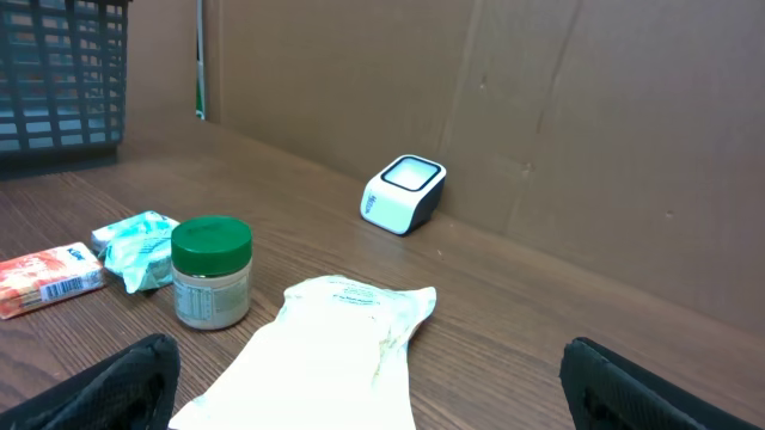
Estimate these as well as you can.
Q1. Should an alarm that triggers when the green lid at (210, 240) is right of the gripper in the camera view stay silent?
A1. yes

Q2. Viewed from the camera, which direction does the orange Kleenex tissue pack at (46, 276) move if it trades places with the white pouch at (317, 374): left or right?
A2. right

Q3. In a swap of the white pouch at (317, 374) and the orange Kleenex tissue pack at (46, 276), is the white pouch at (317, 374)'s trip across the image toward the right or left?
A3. left

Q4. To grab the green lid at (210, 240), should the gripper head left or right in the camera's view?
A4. left

